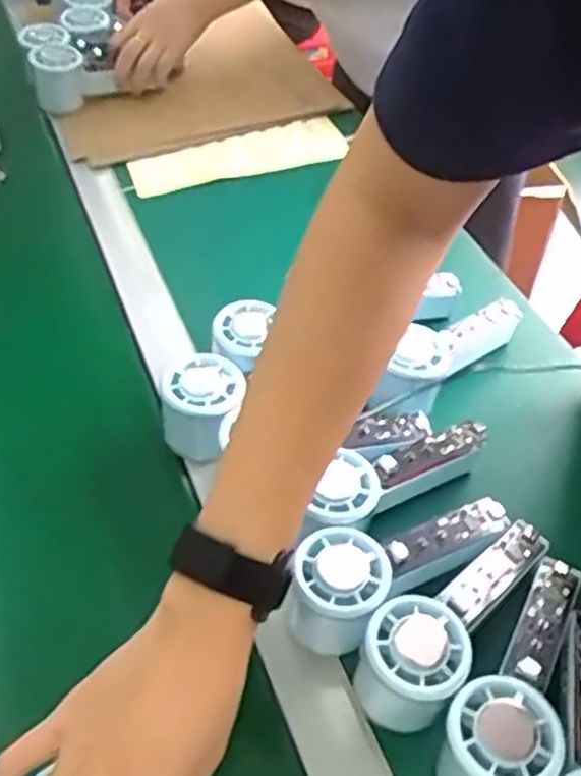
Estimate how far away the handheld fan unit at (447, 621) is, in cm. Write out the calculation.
Opposite edges: (521, 519), (388, 730)
True size: about 14.7 cm
Size in the image = sqrt((521 - 388)^2 + (730 - 519)^2) = 249 px
Focal length: about 730 px
Distance = focal length * true size / size in the image = 730 * 14.7 / 249 = 43.1 cm
